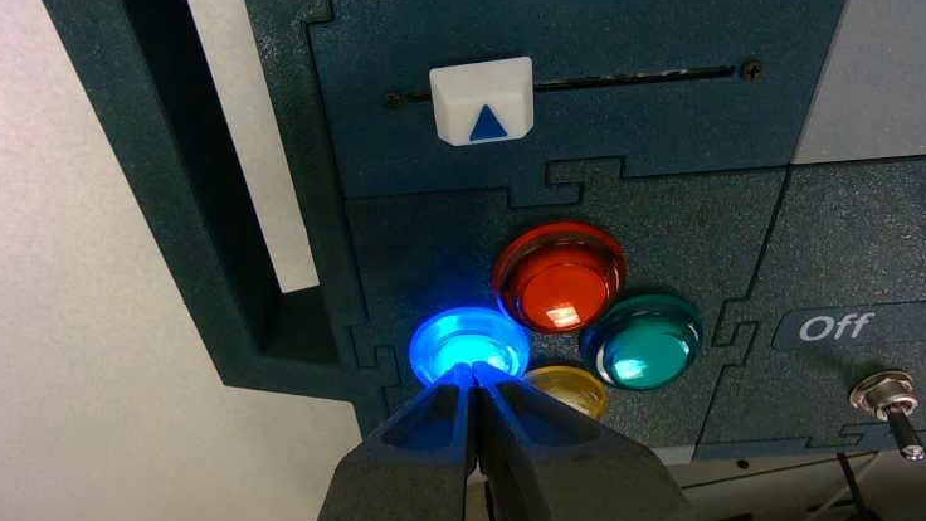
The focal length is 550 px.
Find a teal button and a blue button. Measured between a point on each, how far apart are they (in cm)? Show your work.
Teal button: pixel (643, 341), depth ≈ 14.2 cm
Blue button: pixel (469, 344), depth ≈ 14.2 cm
Difference in the image plane ≈ 4.5 cm
Depth difference = 14.2 − 14.2 = 0.0 cm
Distance = √(difference in the image plane² + depth difference²) = √(4.5² + 0.0²) = 4.5 cm
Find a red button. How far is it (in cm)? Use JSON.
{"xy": [560, 277], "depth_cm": 12.8}
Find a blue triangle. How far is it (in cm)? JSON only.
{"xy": [488, 128], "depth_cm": 9.9}
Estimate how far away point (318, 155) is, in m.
0.117
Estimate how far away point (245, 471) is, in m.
0.344
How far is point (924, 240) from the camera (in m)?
0.132
